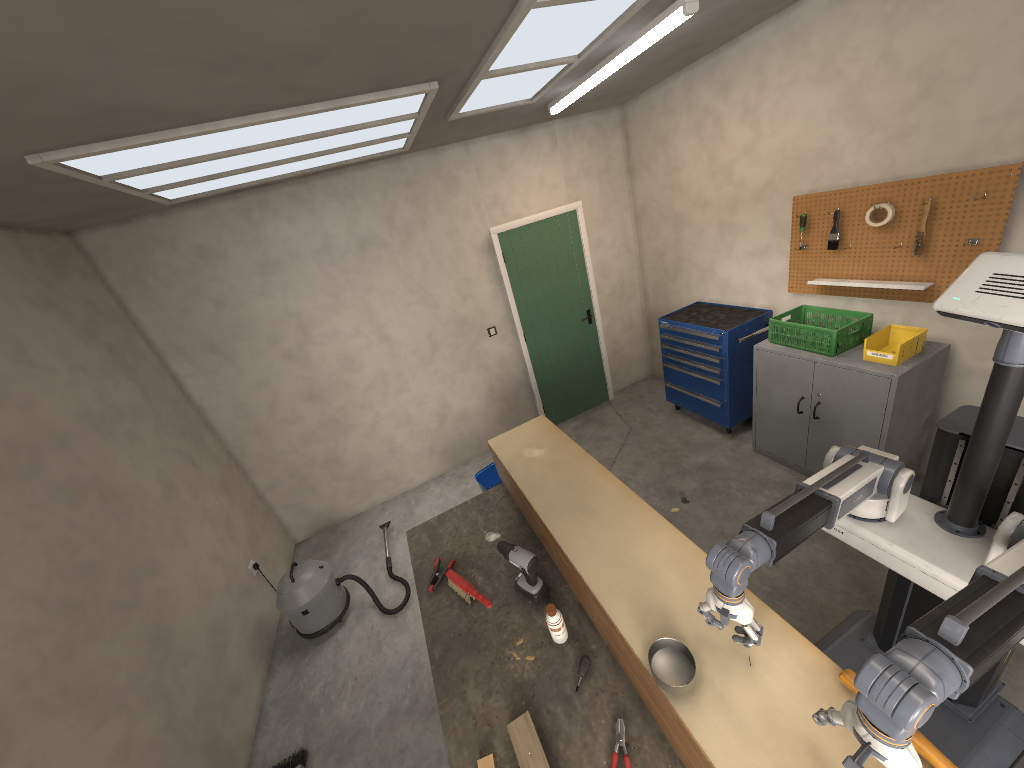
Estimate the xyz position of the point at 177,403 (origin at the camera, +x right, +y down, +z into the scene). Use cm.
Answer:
(-230.8, 13.5, 250.0)

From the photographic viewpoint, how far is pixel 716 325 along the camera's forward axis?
9.024 ft

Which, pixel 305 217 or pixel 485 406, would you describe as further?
pixel 485 406

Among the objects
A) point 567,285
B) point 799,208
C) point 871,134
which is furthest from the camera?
point 567,285

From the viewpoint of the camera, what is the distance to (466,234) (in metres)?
3.04

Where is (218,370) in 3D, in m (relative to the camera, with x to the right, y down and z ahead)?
(-2.162, -0.099, 2.669)

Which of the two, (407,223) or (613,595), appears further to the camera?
(407,223)

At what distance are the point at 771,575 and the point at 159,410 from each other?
3.78 m

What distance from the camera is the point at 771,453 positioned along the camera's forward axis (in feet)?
8.76

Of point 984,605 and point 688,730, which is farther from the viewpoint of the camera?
point 688,730

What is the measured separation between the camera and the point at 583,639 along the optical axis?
3.964 feet

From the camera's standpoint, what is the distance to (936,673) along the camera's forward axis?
514 mm

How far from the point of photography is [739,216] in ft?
8.74

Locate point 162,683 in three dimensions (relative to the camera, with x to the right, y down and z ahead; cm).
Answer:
(-154.0, 132.0, 159.7)

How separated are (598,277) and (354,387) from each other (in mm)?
2532

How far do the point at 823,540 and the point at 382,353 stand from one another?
3.27m

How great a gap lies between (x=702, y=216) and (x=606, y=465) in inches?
86.21

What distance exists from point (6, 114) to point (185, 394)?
207.9 centimetres

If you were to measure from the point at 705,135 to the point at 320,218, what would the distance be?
287.6 cm

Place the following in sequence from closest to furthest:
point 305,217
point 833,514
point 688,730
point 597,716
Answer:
point 688,730, point 833,514, point 597,716, point 305,217

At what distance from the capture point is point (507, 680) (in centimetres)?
116.0

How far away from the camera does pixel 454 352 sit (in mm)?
3311

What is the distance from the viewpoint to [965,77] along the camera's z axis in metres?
1.56
